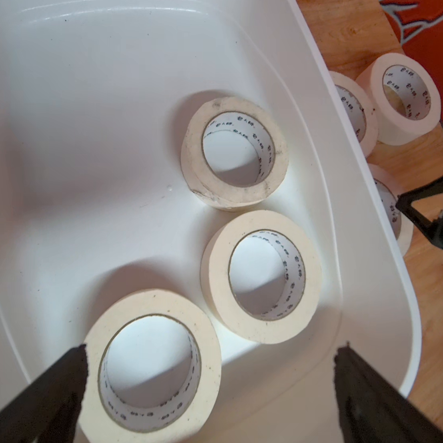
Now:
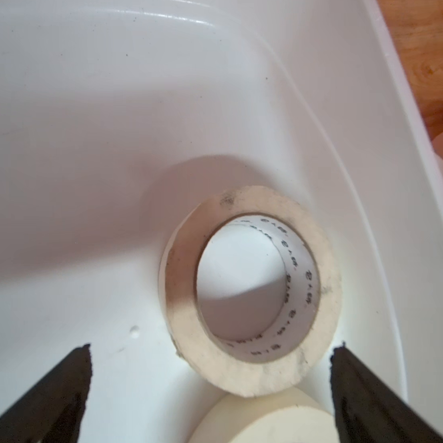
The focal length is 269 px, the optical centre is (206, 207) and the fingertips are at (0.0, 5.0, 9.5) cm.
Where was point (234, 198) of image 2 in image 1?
[220, 103]
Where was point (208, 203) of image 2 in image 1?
[205, 107]
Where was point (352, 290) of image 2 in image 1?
[295, 155]
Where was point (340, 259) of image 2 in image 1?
[287, 137]
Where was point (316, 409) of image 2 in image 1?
[276, 213]
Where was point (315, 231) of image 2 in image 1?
[270, 120]
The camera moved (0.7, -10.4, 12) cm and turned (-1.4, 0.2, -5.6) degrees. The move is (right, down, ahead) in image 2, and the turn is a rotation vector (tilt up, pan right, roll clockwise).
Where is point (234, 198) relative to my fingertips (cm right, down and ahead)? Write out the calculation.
In image 1: (220, 103)
Lens distortion: small, but non-square pixels can throw off triangulation
Depth by eye ~ 16.4 cm
Right of the camera = (x - centre x) * depth / focal length = (234 - 206) * 16.4 / 269 = 1.7 cm
Down from the camera = (y - centre y) * depth / focal length = (198 - 207) * 16.4 / 269 = -0.5 cm
Offset = (right, down, depth) - fingertips = (1.7, -0.5, 16.4) - (0.0, 5.0, 9.5) = (1.7, -5.5, 6.9) cm
Between the fingers? no
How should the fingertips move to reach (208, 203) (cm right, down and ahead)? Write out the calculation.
In image 1: (205, 107)
Lens distortion: small, but non-square pixels can throw off triangulation
Depth by eye ~ 16.0 cm
Right of the camera = (x - centre x) * depth / focal length = (208 - 206) * 16.0 / 269 = 0.1 cm
Down from the camera = (y - centre y) * depth / focal length = (203 - 207) * 16.0 / 269 = -0.2 cm
Offset = (right, down, depth) - fingertips = (0.1, -0.2, 16.0) - (0.0, 5.0, 9.5) = (0.1, -5.2, 6.5) cm
Between the fingers? no
